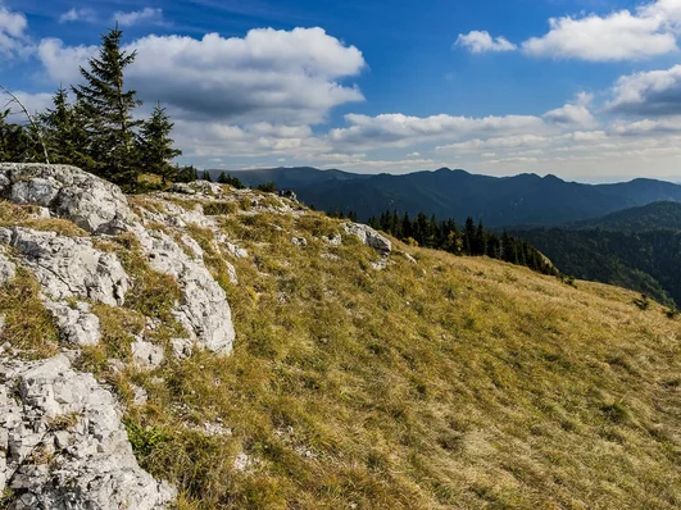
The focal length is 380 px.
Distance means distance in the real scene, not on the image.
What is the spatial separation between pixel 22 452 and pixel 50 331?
2.95 m

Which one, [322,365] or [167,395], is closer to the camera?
[167,395]

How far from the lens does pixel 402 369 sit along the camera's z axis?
14.7m

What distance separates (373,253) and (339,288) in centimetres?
573

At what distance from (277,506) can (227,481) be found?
103cm

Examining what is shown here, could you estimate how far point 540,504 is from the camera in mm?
9410

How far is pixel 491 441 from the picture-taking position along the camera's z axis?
1182 centimetres

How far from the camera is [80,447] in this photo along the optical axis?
20.1ft

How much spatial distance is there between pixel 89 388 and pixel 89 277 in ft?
13.0

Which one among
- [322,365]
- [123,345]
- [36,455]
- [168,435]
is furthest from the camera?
[322,365]

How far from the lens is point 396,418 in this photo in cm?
1168

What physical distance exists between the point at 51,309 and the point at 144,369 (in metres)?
2.44

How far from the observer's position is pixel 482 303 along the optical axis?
22.3 metres

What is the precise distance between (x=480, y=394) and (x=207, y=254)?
11972mm

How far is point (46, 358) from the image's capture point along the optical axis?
7276mm

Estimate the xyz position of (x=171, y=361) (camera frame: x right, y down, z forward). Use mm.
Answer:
(-4282, 2707, 9466)

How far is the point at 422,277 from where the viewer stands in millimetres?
23348

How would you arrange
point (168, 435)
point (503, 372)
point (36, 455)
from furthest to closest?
point (503, 372)
point (168, 435)
point (36, 455)

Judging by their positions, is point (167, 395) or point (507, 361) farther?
point (507, 361)

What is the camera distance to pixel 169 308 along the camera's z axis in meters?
10.9

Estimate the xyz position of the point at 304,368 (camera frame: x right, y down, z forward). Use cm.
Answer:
(-122, 380, 1274)

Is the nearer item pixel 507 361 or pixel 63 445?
pixel 63 445

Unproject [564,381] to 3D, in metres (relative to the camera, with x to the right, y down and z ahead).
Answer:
(9.57, 5.41, 16.84)
